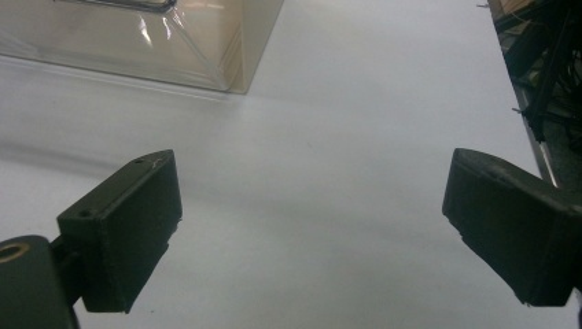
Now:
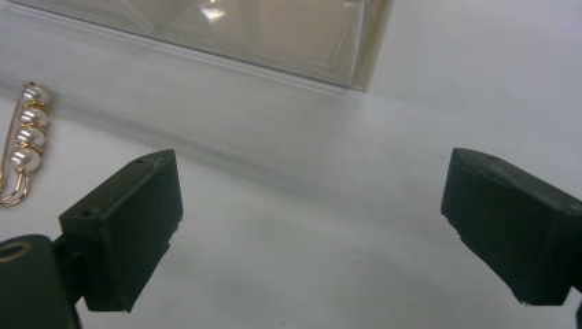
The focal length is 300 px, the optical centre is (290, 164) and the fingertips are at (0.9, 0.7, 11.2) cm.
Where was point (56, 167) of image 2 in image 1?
out of view
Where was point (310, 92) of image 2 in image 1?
[193, 99]
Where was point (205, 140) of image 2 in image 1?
[89, 153]
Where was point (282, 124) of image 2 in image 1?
[165, 131]
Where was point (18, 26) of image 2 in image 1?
out of view
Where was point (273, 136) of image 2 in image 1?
[157, 143]
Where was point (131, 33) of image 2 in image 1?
[16, 57]
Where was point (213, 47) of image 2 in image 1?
[101, 65]
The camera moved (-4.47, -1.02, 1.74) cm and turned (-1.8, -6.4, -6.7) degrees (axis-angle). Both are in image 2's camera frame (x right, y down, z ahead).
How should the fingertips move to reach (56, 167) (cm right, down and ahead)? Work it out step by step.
Match in image 1: out of view, so can't triangulate
Depth ≈ 14.4 cm
Right of the camera ≈ -11.4 cm
Down from the camera ≈ 0.2 cm
From the fingertips = (right, down, depth) - fingertips = (-11.4, 0.2, 14.4) - (0.9, 0.7, 11.2) = (-12.3, -0.5, 3.2) cm
If I closed now, would that point be between the fingertips? no
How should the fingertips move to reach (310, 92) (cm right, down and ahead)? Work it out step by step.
Match in image 1: (193, 99)
Lens distortion: small
Without the rotation = (193, 99) rotated by (1.8, 6.4, 6.7) degrees = (237, 82)
Parallax in x = 237 - 310 = -73 px
Pixels from centre = 237 - 290 = -53 px
Depth = (focal length · move right - pixels from centre · move ahead) / parallax = (300 · (-4.47) - (-53) · 1.74) / (-73) = (-1341 - (-92.22)) / (-73) = -1248.78 / (-73) = 17.1 cm
Right of the camera = (x - centre x) · depth / focal length = (310 - 290) · 17.1 / 300 = 1.1 cm
Down from the camera = (y - centre y) · depth / focal length = (92 - 164) · 17.1 / 300 = -4.1 cm
From the fingertips = (right, down, depth) - fingertips = (1.1, -4.1, 17.1) - (0.9, 0.7, 11.2) = (0.2, -4.8, 5.9) cm
If I closed now, would that point be between the fingertips? no
